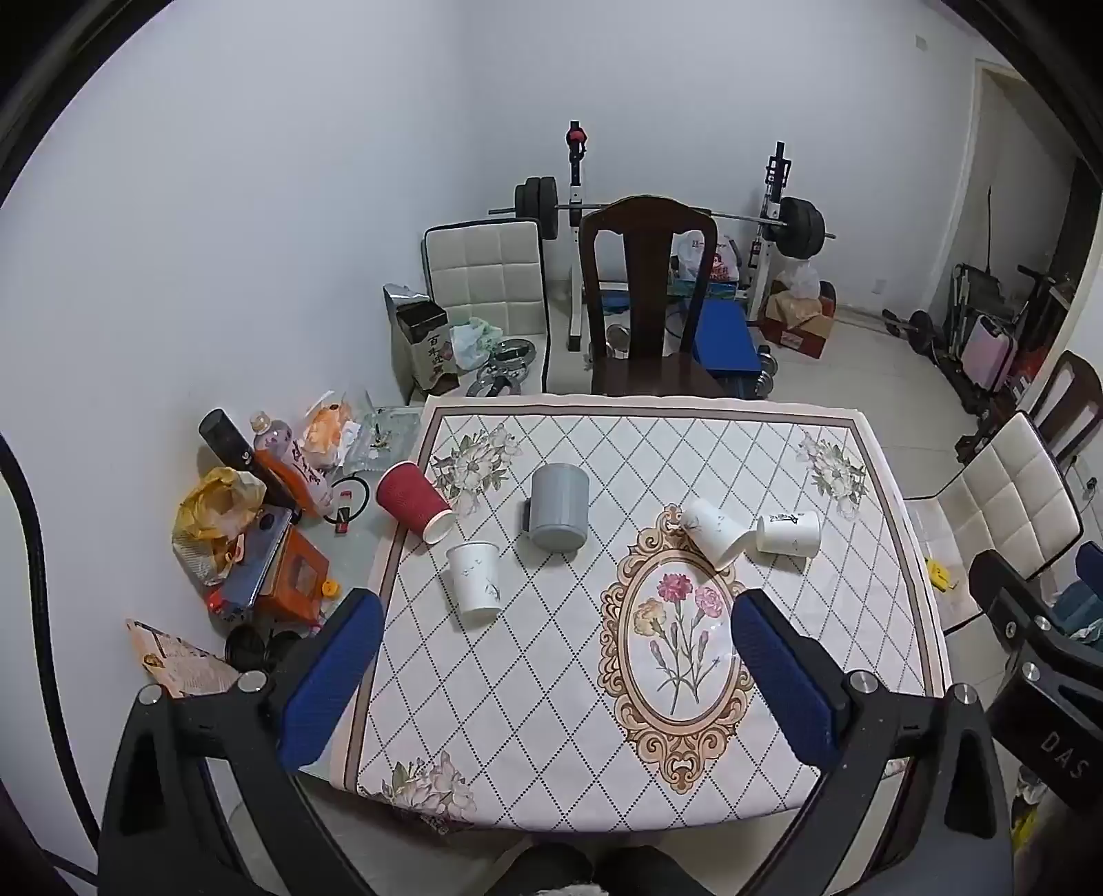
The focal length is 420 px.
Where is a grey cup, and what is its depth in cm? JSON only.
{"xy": [560, 508], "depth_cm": 55.8}
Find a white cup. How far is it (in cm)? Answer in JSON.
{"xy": [474, 576], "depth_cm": 52.1}
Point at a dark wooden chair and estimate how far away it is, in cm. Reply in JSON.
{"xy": [645, 297], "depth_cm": 121.7}
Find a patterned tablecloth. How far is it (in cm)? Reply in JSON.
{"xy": [552, 690], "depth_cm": 47.7}
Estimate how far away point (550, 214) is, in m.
1.713
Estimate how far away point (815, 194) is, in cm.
168.4
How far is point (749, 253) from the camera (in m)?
2.052
